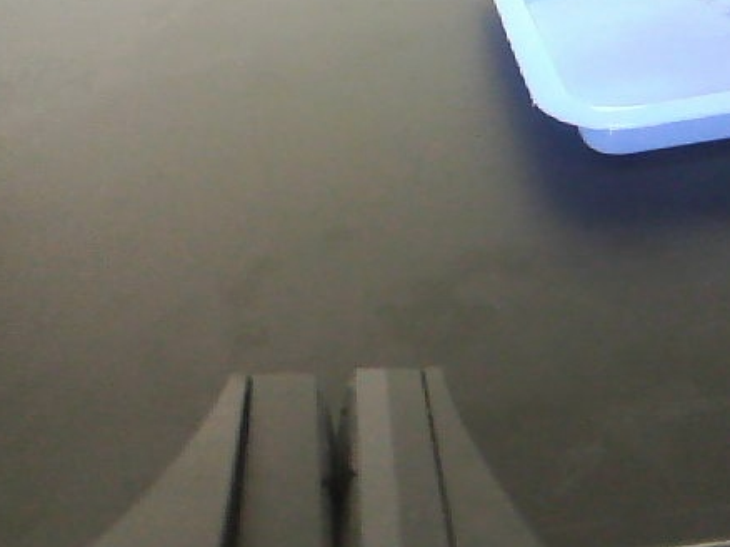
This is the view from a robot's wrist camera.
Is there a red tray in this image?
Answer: no
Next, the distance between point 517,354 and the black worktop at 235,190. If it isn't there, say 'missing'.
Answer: about 169 millimetres
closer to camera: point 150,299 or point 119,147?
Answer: point 150,299
